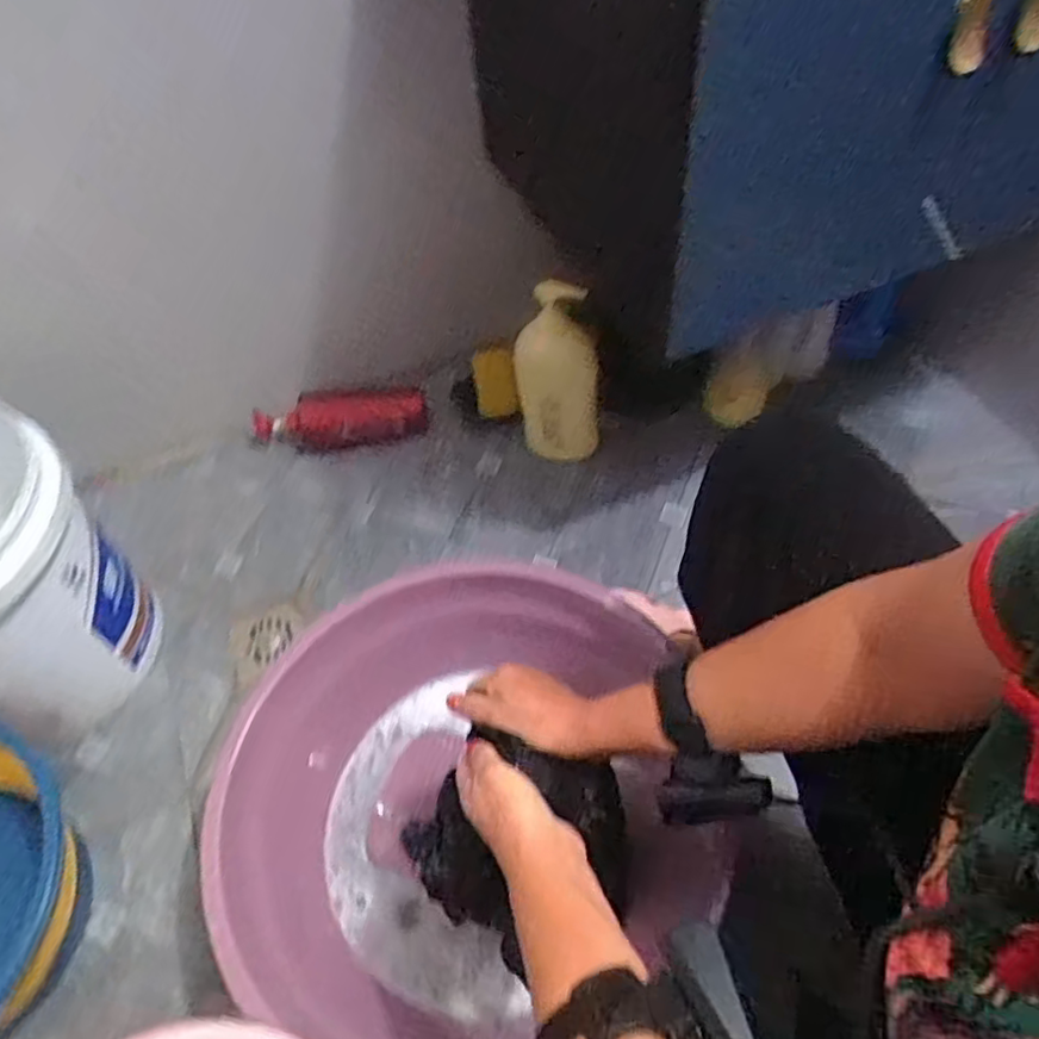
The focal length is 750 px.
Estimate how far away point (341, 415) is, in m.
1.103
